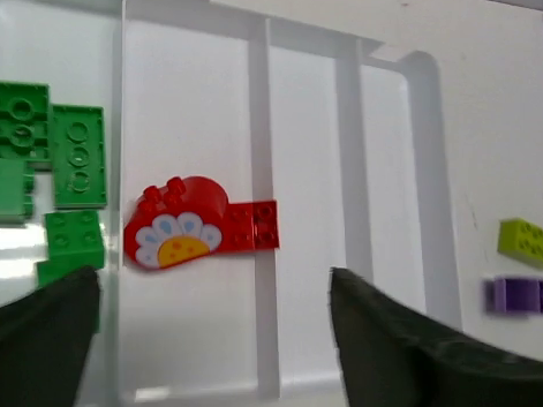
If I want to set a napkin beside the green brick at <21, 104> on the side away from the green lego at <526, 242>, which side of the green brick at <21, 104> is that in the image, right or left?
Answer: left
If I exchange the positions of the green lego at <526, 242> and the green brick at <21, 104>, which way does the green brick at <21, 104> travel in this photo, left or right?
Answer: right
Which of the green lego at <526, 242> or the green brick at <21, 104> has the larger y coordinate if y increases upward in the image?
Answer: the green brick
